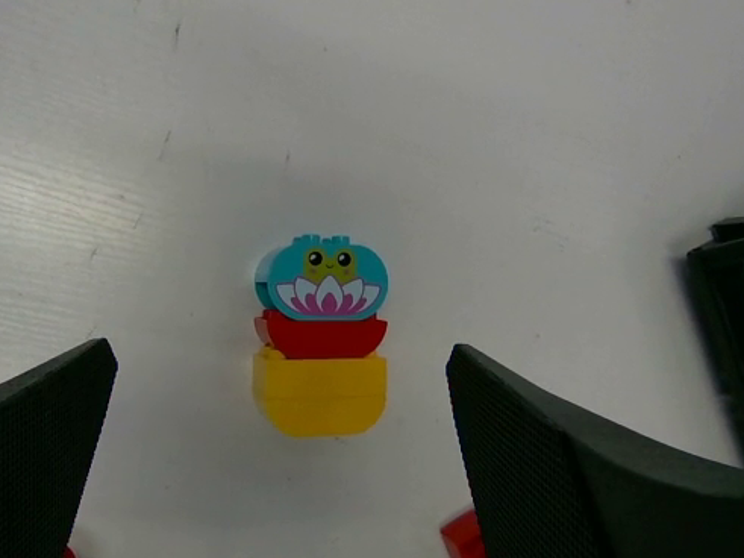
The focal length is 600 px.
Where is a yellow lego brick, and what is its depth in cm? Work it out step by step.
Pixel: (308, 396)
Edge pixels: (316, 436), (321, 360)
Apparent size = √((321 - 316)² + (436 - 360)²) = 76 px
True size ≈ 3.7 cm
Depth = focal length · true size / apparent size = 600 · 3.7 / 76 = 29.2 cm
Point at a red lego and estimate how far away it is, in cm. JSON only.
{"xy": [462, 536], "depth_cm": 33.6}
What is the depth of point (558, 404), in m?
0.106
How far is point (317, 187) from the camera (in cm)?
32.5
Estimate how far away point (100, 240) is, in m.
0.293
